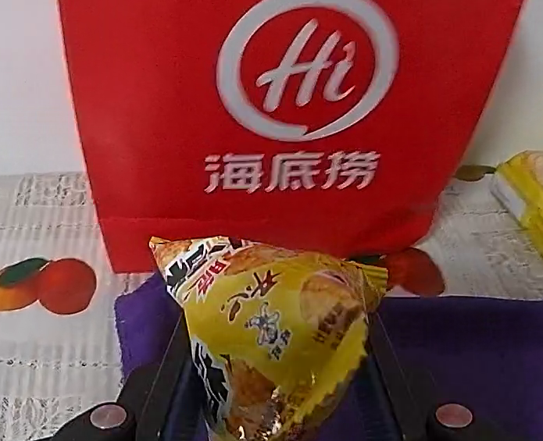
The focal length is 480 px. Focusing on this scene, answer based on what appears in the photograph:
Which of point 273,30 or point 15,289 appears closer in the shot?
point 273,30

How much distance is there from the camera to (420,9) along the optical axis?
196mm

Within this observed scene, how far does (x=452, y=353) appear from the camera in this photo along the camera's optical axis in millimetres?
274

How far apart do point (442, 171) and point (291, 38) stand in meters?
0.14

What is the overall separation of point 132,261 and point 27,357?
0.305 feet

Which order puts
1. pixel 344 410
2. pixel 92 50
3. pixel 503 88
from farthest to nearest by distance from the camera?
pixel 503 88 → pixel 344 410 → pixel 92 50

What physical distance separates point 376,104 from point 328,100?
2.6 cm

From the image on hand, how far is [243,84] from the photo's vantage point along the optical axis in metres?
0.21

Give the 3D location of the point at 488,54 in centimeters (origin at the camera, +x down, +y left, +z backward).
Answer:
(-8.6, -11.3, -22.2)

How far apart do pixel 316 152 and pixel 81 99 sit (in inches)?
4.82

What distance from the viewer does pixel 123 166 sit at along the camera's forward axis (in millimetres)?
242

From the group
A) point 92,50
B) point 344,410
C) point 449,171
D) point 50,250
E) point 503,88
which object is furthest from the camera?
point 503,88

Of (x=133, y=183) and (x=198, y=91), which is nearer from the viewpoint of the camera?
(x=198, y=91)

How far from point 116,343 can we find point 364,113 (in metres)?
0.19

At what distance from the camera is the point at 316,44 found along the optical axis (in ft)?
0.66

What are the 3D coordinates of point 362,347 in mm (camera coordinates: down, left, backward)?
(25, -18, -91)

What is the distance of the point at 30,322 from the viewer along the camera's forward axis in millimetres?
270

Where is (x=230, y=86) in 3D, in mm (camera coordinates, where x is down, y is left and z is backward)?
(-61, 19, -213)

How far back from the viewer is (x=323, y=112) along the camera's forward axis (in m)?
0.23

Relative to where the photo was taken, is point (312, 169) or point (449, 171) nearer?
point (312, 169)

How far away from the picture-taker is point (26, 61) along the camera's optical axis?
0.30 m

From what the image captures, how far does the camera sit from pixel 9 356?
0.819ft

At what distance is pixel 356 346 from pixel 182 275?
0.04 m
